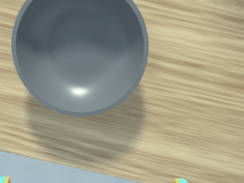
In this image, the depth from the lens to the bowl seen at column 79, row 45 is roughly 0.206 metres.
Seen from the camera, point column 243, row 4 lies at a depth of 0.209 metres.
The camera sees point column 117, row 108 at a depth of 0.222 metres.
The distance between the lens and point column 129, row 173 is 0.237 metres.
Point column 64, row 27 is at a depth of 0.202 metres.
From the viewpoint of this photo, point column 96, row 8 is 0.198 metres away.
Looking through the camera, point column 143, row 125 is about 0.227 metres away.
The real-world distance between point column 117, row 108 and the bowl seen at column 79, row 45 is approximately 0.057 metres.
